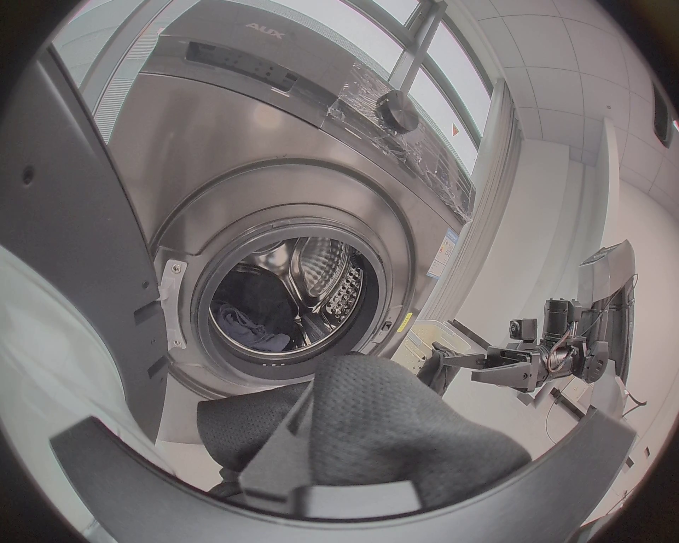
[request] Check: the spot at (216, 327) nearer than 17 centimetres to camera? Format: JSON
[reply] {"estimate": false}
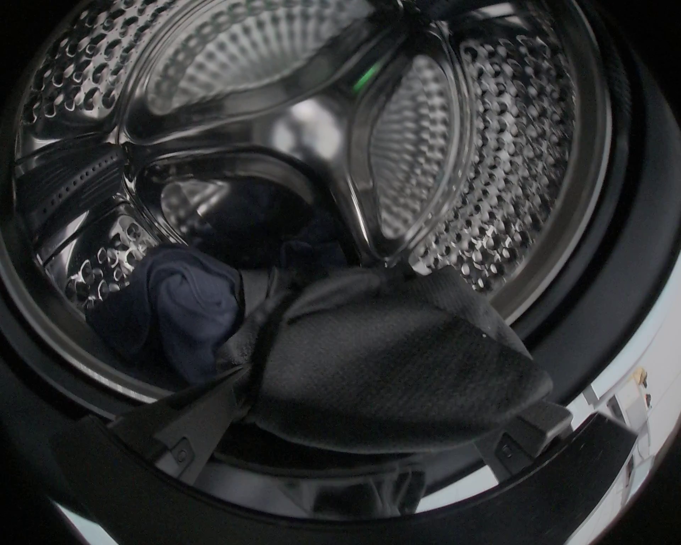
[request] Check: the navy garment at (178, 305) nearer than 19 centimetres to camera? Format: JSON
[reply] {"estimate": true}
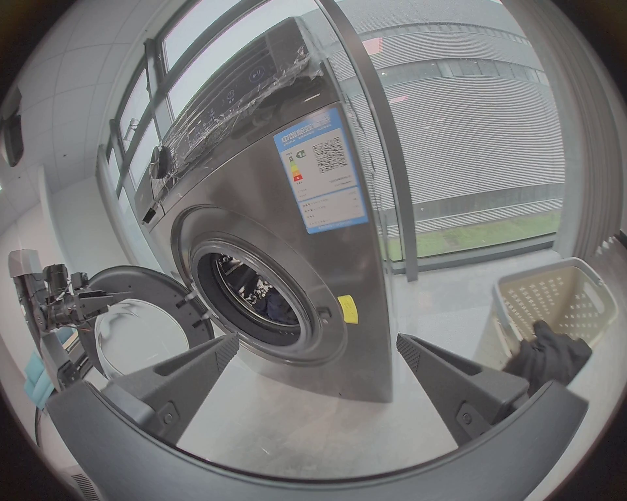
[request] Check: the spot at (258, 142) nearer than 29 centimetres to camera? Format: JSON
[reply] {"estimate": true}
